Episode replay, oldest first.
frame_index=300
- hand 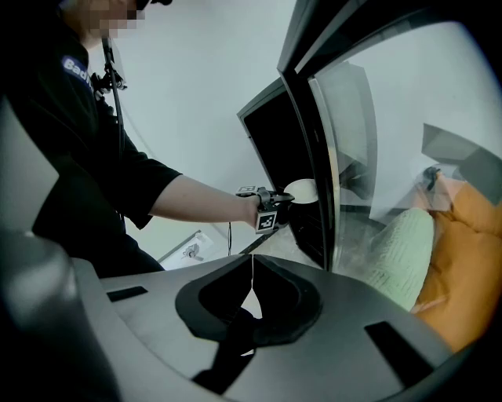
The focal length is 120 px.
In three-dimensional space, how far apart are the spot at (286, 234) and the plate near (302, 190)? Around 0.894 m
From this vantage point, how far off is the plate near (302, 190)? Around 0.391 m
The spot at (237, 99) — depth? Around 0.651 m
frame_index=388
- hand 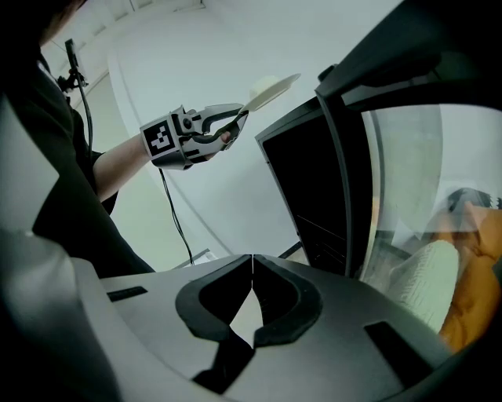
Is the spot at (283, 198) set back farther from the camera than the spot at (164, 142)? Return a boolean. True
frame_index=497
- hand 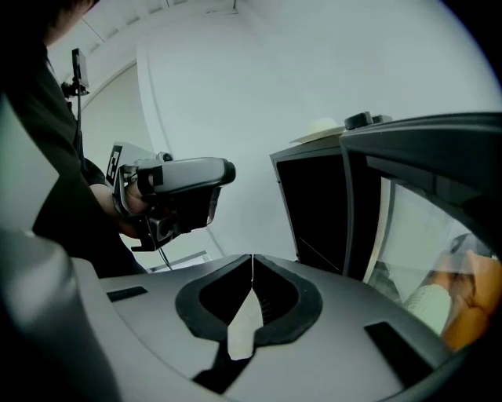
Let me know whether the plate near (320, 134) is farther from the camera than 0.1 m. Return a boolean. True
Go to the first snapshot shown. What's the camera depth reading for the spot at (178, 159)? Around 0.670 m
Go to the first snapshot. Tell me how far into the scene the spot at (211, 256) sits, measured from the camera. Around 1.080 m
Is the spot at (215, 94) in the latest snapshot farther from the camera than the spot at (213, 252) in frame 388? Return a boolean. False
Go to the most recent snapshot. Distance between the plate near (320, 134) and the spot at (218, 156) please Around 0.634 m
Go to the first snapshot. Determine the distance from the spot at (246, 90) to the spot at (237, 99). Around 0.093 m
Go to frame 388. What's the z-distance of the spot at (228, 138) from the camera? Around 0.182 m
